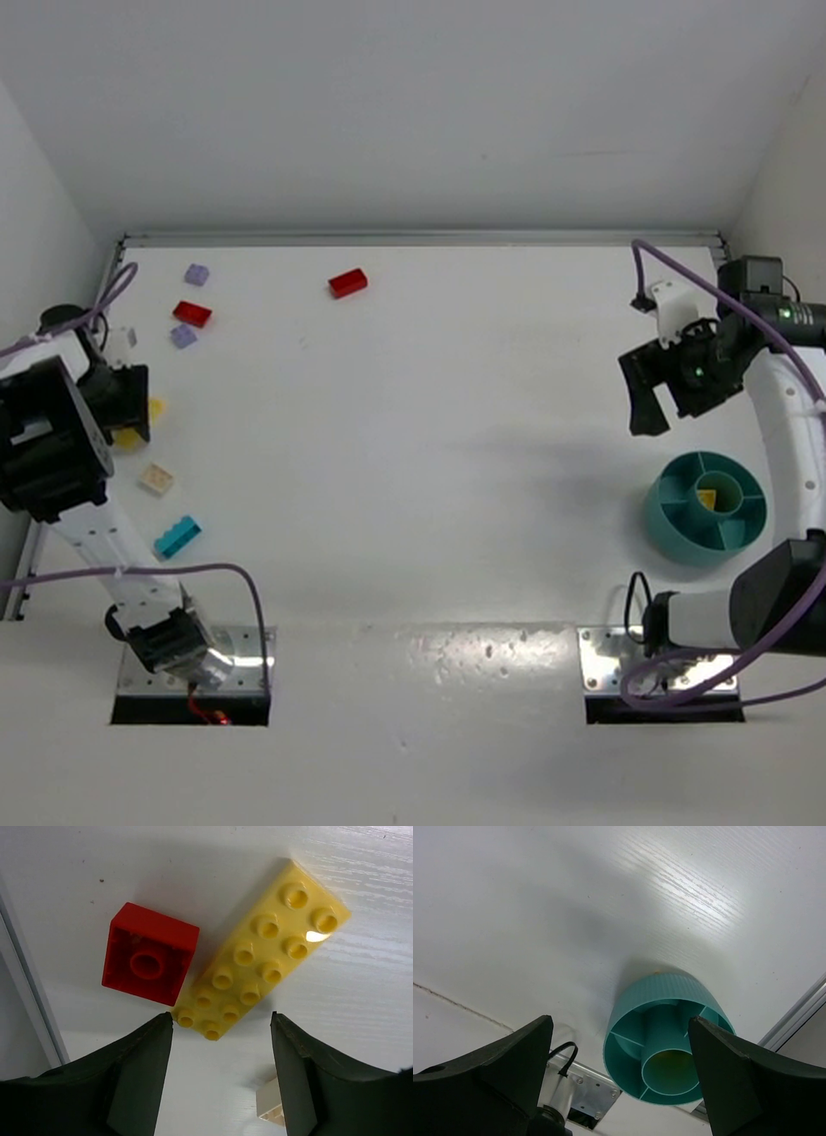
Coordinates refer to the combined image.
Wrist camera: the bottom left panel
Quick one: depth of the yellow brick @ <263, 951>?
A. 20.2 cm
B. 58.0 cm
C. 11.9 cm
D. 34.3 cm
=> C
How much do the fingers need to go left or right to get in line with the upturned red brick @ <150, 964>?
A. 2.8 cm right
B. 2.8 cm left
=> B
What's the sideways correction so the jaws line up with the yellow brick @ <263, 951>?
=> 1.9 cm right
